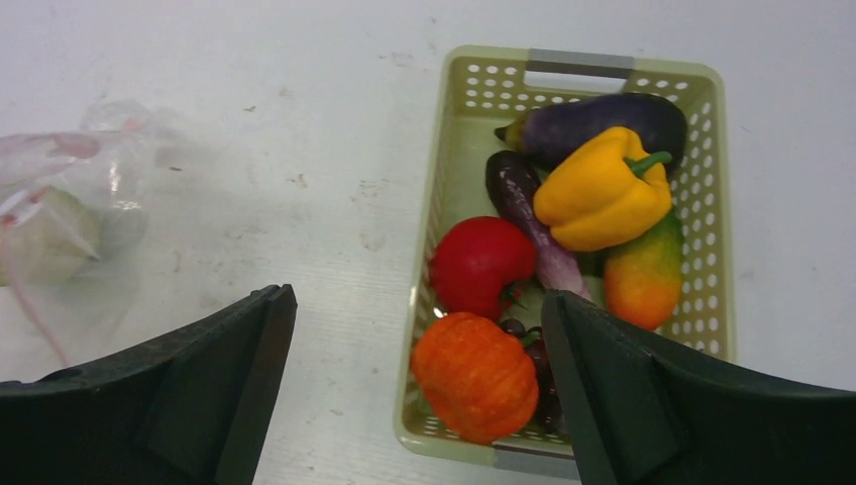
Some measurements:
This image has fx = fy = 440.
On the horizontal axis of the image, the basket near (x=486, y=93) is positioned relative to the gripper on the right.
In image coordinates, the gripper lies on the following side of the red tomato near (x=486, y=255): left.
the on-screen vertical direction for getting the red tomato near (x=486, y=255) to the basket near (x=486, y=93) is up
